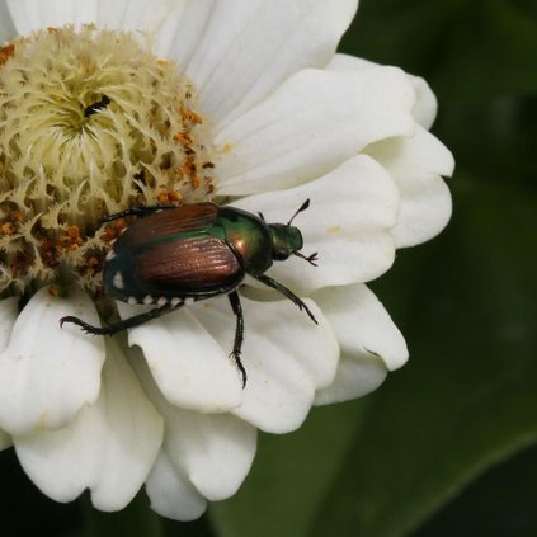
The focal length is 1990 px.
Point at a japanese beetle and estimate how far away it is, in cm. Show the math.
Pixel: (193, 260)
Edges: (61, 319), (302, 243)
Apparent span = √((302 - 61)² + (319 - 243)²) = 253 px
True span ≈ 1.4 cm
Distance from the camera = focal length × true span / apparent span = 1990 × 1.4 / 253 = 11.0 cm
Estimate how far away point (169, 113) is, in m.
0.12
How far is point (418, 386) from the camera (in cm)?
14.0
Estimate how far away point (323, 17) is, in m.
0.12
